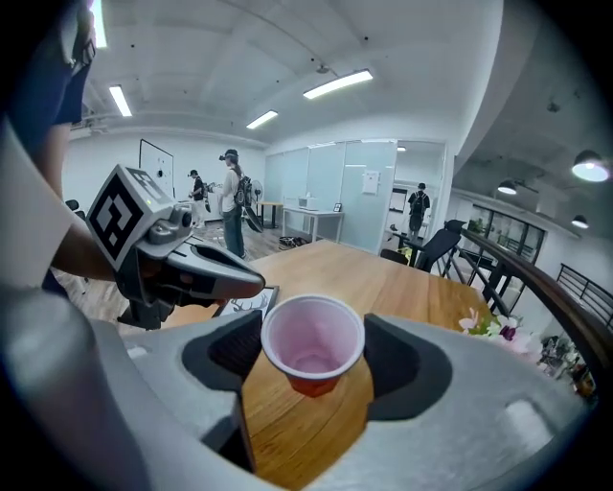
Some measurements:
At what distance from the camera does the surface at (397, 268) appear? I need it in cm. 67.8 cm
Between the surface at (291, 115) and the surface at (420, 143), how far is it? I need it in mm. 3432 mm
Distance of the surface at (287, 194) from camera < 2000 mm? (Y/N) N
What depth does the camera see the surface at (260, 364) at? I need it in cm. 23.1 cm
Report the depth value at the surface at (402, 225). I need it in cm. 442.8 cm
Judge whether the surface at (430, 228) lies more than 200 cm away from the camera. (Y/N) Y
